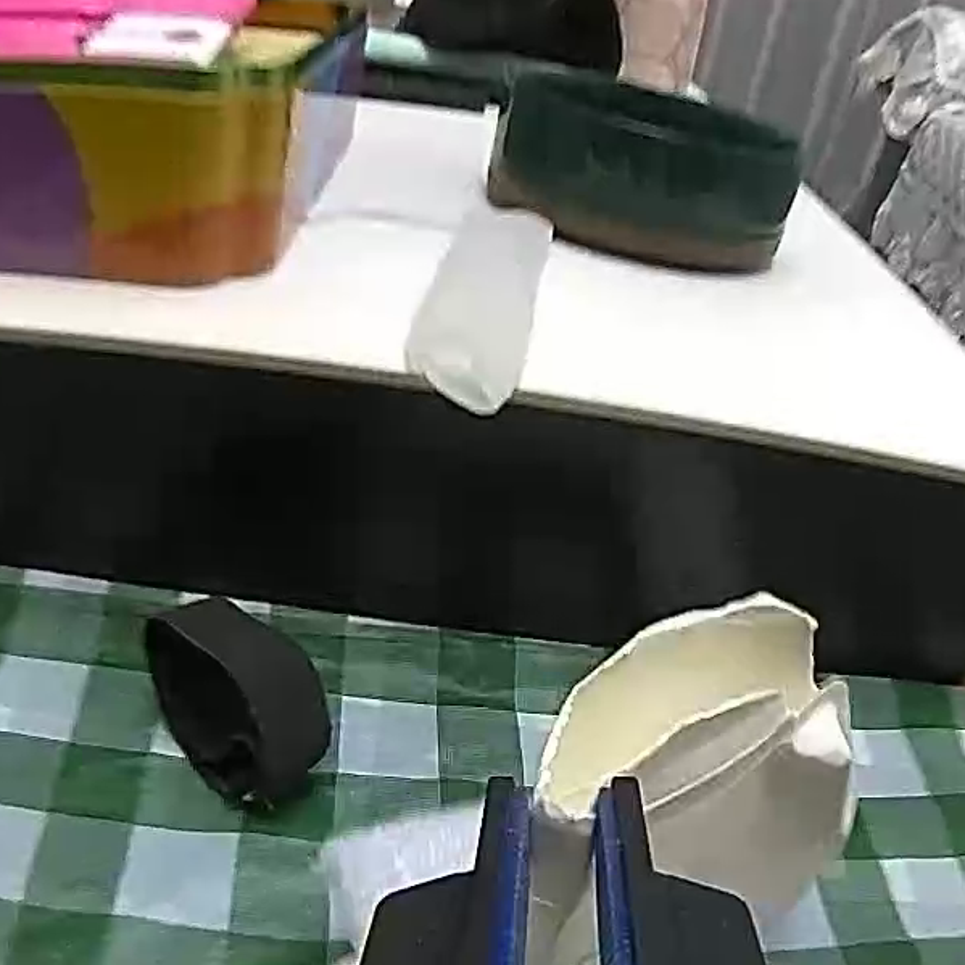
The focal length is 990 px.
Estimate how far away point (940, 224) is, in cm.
142.3
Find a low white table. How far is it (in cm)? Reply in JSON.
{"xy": [730, 381], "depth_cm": 33.2}
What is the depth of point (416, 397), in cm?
29.0
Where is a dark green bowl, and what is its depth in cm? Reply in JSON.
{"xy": [645, 173], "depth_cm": 39.3}
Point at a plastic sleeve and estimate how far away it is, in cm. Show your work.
Pixel: (480, 300)
Edge pixels: (426, 286), (534, 325)
Span in the image = sqrt((534 - 426)**2 + (325 - 286)**2) = 115 px
True span ~ 3.8 cm
Distance from the camera = focal length * true span / span in the image = 990 * 3.8 / 115 = 32.7 cm
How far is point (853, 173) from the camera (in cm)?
212.3
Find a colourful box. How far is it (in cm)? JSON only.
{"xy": [5, 153], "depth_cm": 26.3}
